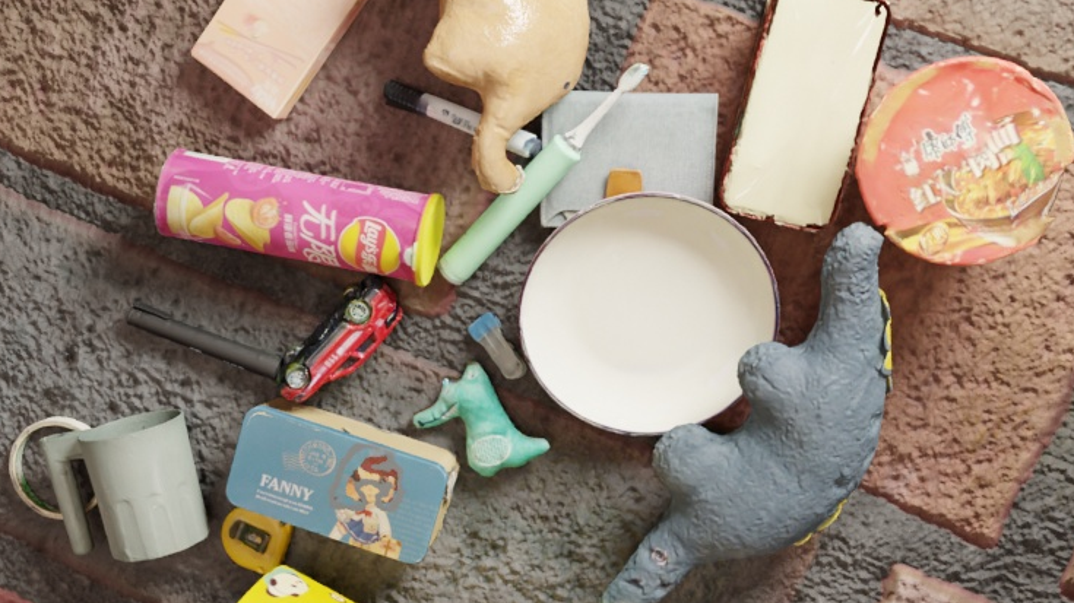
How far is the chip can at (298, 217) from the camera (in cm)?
102.4
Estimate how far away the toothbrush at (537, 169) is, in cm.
98.9
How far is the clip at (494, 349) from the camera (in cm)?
104.7
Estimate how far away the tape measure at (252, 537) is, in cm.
109.7
